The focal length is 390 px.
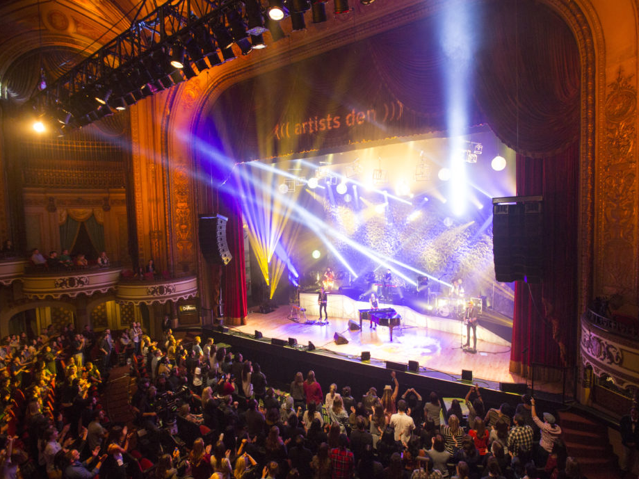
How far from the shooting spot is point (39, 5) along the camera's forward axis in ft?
35.1

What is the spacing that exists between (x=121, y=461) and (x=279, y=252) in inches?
444

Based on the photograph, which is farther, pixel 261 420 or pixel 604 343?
pixel 261 420

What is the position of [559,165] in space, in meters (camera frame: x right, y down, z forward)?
(4.24, -1.30, 6.94)

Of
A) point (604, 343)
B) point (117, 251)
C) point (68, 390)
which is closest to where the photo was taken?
point (604, 343)

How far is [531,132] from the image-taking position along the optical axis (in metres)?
7.01

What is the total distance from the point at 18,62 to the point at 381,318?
1302cm

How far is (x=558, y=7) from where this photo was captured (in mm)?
6540

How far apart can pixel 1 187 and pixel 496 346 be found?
14.4 m

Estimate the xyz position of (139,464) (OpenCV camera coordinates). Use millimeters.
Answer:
(-2241, 2796, 4917)

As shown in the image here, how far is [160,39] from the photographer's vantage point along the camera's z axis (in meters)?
6.47

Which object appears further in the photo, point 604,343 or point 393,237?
point 393,237

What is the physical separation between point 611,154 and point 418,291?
345 inches

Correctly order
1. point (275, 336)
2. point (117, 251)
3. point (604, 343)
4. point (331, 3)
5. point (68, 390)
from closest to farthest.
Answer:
1. point (604, 343)
2. point (68, 390)
3. point (331, 3)
4. point (275, 336)
5. point (117, 251)

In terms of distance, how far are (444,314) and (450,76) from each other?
7001 millimetres

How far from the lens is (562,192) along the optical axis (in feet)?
22.8

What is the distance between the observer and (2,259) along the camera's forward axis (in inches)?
426

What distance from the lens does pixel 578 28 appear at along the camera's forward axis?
6.33 meters

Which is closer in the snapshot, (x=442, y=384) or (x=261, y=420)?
(x=261, y=420)

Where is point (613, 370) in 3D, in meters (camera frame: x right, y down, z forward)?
(3.58, 1.59, 4.77)

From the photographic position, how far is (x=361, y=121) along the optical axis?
896 centimetres

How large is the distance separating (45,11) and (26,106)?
2996 mm

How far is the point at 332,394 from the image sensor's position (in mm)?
6597
